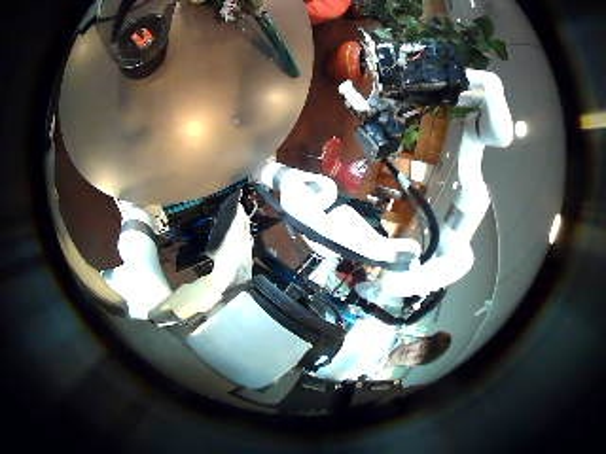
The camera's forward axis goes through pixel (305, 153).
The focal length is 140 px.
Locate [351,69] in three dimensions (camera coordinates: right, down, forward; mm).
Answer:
(581, -1068, 1598)

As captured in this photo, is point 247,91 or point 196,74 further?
point 247,91

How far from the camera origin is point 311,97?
5.844ft

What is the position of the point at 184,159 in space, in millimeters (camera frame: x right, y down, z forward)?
(-289, 15, 279)

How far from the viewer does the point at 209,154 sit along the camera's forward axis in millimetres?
327

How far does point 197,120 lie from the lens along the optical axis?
288 mm

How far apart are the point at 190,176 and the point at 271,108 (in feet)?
1.030

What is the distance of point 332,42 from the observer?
6.174 feet

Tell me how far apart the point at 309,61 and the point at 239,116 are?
15.14 inches

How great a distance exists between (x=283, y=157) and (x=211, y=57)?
4.558 ft

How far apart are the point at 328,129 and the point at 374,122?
2104 millimetres

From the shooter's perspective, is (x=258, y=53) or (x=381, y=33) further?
(x=381, y=33)

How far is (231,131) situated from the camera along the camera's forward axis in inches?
14.37

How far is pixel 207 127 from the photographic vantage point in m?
0.310

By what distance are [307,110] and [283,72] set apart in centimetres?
136.2

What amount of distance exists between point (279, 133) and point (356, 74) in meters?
1.677

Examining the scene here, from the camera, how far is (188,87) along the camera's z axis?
0.822 ft

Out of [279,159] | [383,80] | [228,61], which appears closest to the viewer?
[383,80]

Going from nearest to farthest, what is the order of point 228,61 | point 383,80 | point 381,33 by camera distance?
point 383,80 < point 228,61 < point 381,33

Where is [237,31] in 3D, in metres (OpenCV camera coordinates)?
(-0.187, -0.339, 0.291)

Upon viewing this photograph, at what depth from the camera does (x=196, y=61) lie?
24.3 centimetres

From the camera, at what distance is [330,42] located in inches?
72.66
